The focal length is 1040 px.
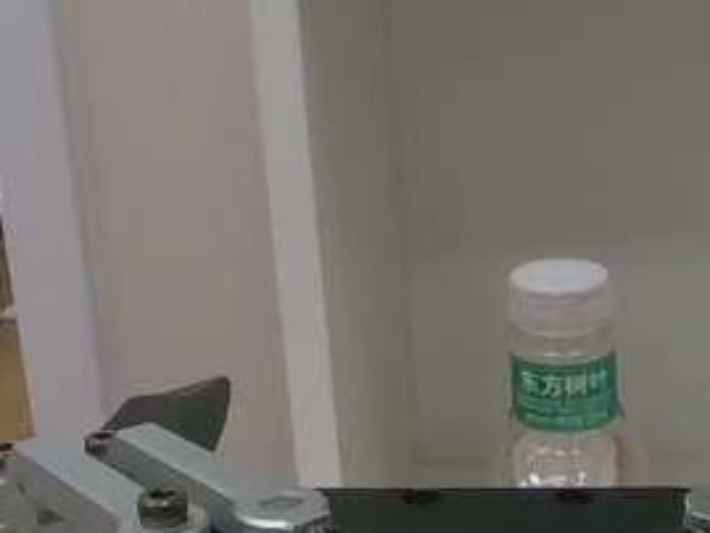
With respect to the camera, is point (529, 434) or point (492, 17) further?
point (492, 17)

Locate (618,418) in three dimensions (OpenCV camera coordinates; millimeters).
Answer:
(101, 58, 400)

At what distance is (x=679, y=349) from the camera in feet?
2.090

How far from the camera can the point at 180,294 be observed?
68.2cm

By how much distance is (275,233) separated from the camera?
0.399m

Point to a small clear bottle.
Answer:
(566, 376)

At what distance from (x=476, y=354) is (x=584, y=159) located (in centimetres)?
14.2

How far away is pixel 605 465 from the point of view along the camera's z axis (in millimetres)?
394

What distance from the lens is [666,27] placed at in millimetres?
580

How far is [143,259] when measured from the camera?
67.9 centimetres

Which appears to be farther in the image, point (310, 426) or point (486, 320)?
point (486, 320)

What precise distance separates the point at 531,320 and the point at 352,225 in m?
0.119

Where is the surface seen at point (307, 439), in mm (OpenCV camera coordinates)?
(-19, 68, 423)

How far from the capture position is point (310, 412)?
1.376 feet

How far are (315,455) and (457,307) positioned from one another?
246 mm

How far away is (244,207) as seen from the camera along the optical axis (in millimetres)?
656

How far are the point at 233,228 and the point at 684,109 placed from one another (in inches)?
11.29

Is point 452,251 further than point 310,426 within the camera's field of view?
Yes
